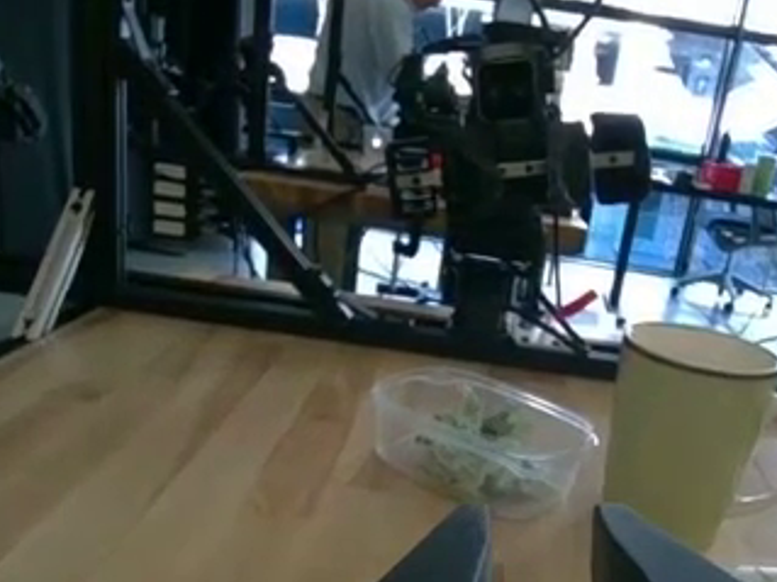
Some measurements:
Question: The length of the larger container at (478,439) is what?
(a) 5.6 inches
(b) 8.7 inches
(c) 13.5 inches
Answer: a

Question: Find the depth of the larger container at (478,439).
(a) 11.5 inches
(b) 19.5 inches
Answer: b

